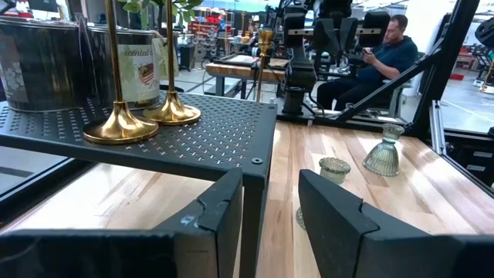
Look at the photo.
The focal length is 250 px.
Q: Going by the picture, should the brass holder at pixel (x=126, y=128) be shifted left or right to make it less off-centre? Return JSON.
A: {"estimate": "right"}
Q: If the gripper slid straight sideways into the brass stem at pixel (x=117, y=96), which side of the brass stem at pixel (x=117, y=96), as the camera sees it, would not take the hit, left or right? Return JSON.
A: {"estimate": "left"}
